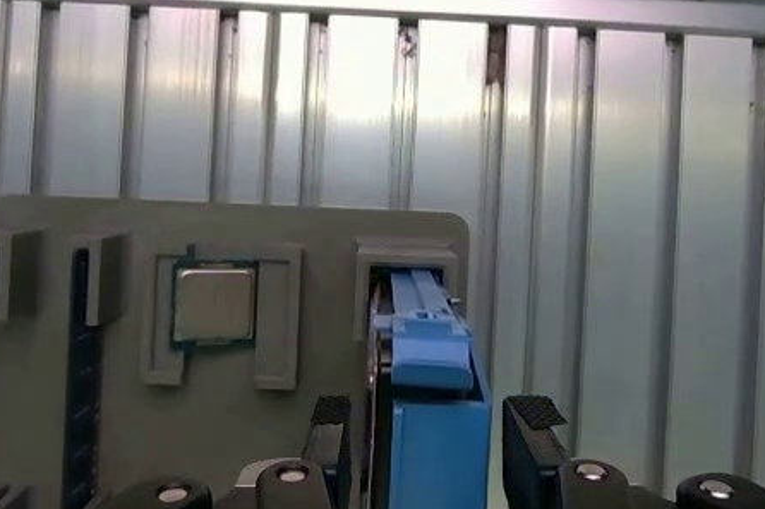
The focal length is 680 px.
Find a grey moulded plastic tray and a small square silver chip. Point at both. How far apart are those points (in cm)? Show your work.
Grey moulded plastic tray: pixel (23, 415), depth ≈ 29.0 cm
Small square silver chip: pixel (215, 304), depth ≈ 28.3 cm
Difference in the image plane ≈ 9.9 cm
Depth difference = 29.0 - 28.3 = 0.7 cm
Straight-line distance = √(difference in the image plane² + depth difference²) = √(9.9² + 0.7²) = 9.9 cm
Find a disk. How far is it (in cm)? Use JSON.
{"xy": [438, 455], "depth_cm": 14.2}
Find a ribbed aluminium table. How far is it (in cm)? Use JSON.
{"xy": [700, 261], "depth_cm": 30.5}
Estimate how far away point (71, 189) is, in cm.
30.1
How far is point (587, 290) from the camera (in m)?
0.303
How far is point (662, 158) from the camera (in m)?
0.307
